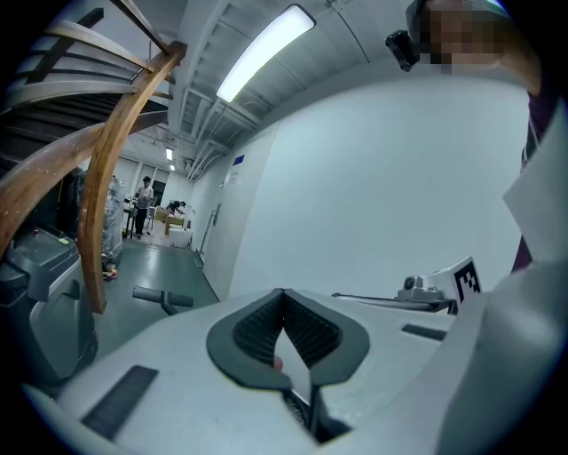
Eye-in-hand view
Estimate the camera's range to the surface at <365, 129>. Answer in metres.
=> approx. 0.595 metres
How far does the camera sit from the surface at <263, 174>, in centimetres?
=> approx. 122.0 centimetres
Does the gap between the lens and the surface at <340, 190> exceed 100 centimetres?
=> no
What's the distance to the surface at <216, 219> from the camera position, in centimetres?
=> approx. 186.1 centimetres
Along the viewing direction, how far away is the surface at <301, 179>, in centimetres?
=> approx. 86.9 centimetres
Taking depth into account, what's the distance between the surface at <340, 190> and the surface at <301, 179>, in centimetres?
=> approx. 30.5 centimetres
